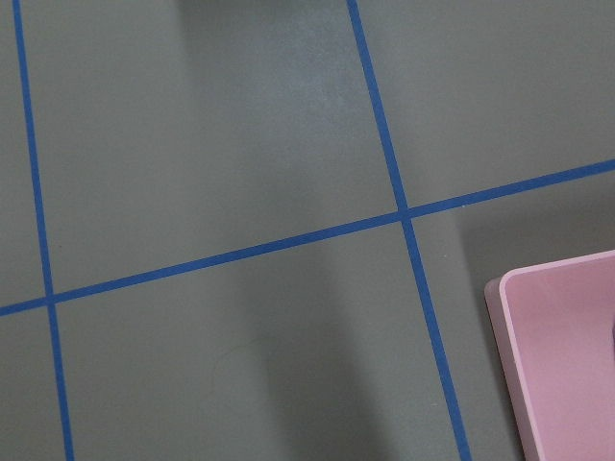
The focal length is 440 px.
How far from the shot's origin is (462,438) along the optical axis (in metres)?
0.415

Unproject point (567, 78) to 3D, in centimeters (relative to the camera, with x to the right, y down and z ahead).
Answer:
(25.4, -14.8, 43.5)

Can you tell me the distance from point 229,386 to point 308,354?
0.090 m

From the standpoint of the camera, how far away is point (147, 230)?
1.619 feet

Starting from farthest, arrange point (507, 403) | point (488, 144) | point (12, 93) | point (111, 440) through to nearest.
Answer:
1. point (12, 93)
2. point (111, 440)
3. point (488, 144)
4. point (507, 403)

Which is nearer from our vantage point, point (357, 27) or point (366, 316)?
point (366, 316)

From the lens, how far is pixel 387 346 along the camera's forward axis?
0.436 m

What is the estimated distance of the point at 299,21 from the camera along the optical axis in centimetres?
49.1

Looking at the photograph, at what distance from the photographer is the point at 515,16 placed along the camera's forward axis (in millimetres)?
450

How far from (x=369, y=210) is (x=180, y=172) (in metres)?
0.214

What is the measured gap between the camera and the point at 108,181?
508 millimetres

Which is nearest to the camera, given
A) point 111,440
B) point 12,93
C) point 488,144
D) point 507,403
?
point 507,403

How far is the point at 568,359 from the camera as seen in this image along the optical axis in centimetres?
40.5

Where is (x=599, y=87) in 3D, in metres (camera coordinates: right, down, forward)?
(0.281, -0.137, 0.429)

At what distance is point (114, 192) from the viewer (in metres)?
0.506

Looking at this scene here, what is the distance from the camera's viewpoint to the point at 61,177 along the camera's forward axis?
0.520m

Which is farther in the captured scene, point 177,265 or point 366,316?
point 177,265

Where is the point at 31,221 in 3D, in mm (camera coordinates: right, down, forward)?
(-325, -9, 520)

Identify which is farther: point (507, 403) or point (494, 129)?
point (494, 129)

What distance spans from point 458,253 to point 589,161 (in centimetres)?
15.0

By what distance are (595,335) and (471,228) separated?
0.145 metres

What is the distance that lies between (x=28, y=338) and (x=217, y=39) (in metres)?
0.403

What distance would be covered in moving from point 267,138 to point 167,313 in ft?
0.713
